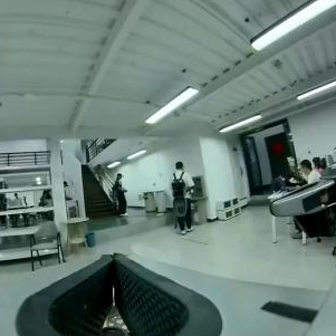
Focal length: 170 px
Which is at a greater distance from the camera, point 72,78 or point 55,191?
Point 55,191 is further away.
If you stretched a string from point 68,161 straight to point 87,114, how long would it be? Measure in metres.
The distance is about 2.59 m.
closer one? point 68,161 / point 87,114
Point 87,114 is in front.
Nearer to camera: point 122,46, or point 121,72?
Point 122,46, it seems.
